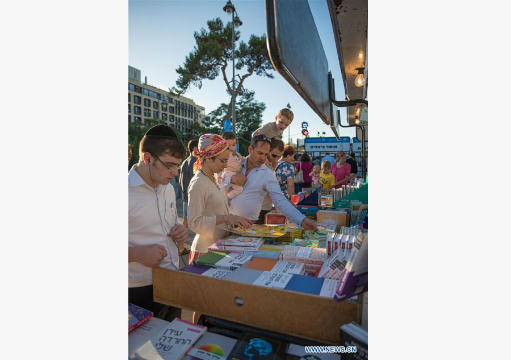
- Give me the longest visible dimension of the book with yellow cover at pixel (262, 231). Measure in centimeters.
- It's 37.0 centimeters long.
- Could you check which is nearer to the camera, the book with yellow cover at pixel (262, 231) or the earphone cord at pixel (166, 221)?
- The earphone cord is closer.
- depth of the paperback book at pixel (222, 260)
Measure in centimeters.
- The depth is 155.0 centimeters.
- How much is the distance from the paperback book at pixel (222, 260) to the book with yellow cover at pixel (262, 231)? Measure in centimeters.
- 55.0 centimeters or so.
